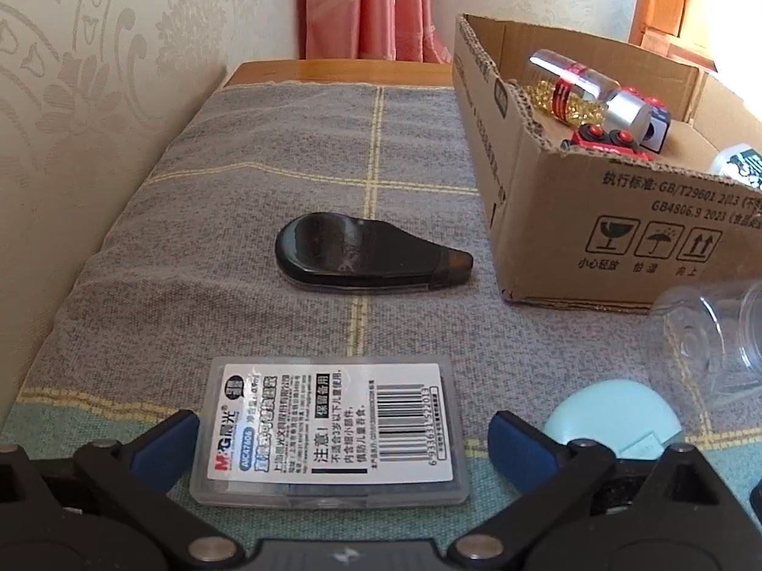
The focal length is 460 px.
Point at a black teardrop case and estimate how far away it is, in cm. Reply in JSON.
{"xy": [364, 258], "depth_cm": 19.8}
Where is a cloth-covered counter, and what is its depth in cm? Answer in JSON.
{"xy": [254, 216], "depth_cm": 22.4}
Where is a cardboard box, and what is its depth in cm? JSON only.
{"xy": [620, 216], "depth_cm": 14.8}
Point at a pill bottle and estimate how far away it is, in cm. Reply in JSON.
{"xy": [583, 91], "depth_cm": 25.3}
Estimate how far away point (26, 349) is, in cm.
17.1
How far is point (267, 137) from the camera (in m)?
0.28
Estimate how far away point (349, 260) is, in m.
0.20
